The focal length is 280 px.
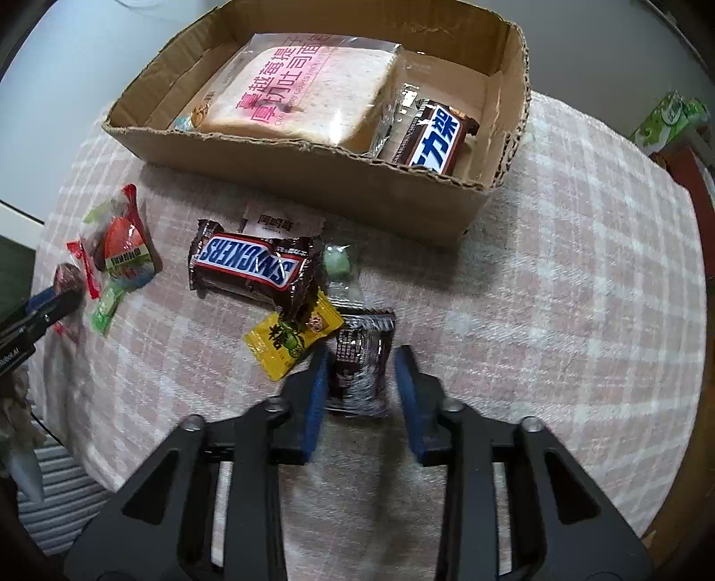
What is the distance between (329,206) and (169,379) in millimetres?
137

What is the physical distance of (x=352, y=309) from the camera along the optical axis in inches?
5.01

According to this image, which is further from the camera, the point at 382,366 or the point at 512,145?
the point at 382,366

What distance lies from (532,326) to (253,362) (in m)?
0.144

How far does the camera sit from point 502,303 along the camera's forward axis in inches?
4.94

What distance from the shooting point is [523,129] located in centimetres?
7.4

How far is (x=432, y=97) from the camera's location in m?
0.146

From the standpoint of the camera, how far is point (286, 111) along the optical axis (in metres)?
0.114

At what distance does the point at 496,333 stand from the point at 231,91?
0.641ft

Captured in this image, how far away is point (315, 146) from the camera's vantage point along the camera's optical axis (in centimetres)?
7.6

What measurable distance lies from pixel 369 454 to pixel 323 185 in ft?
0.405

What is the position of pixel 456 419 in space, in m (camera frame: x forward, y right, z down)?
(0.070, 0.028, 0.040)

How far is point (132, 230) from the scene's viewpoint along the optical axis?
12.8cm

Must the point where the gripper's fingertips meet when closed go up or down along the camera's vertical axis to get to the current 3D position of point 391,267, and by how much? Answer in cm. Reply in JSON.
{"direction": "up", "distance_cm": 4.4}

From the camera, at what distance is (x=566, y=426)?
105mm

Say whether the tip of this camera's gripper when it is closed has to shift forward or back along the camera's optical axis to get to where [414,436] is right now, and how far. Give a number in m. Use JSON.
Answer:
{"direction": "back", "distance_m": 0.055}

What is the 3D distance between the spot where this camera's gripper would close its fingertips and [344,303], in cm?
2.8

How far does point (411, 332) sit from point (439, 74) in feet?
0.581

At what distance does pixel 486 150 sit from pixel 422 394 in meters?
0.120

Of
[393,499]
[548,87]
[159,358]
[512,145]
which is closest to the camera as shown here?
[512,145]

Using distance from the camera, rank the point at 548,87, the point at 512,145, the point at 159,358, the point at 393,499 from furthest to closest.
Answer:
1. the point at 548,87
2. the point at 159,358
3. the point at 393,499
4. the point at 512,145

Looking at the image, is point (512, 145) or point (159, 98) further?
point (159, 98)

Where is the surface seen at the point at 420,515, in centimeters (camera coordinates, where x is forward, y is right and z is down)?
(10.3, 3.2, 12.2)

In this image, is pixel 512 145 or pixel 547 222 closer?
pixel 512 145

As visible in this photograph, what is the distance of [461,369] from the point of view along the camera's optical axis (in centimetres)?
12.1

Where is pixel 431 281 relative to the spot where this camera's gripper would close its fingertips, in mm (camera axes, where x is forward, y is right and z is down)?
(1, 34, -37)

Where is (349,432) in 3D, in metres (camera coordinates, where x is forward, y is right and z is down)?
(0.117, -0.004, 0.071)
